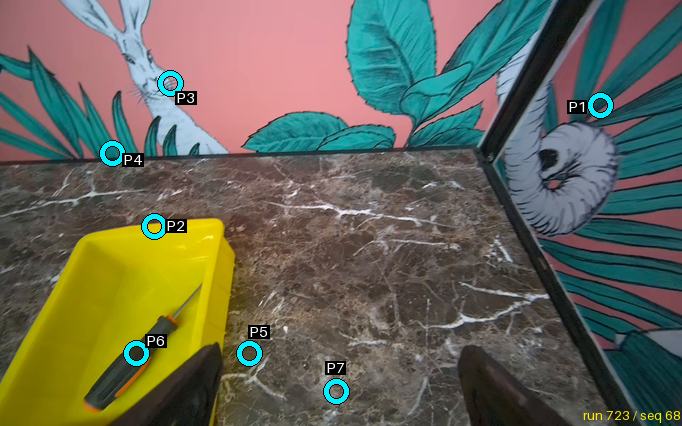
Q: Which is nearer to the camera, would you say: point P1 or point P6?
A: point P6
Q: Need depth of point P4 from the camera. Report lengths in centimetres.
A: 52.0 centimeters
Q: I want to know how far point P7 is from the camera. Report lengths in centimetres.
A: 26.8 centimeters
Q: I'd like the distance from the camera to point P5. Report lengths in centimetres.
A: 29.0 centimeters
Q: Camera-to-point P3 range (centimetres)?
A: 41.5 centimeters
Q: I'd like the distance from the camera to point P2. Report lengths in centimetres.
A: 30.6 centimeters
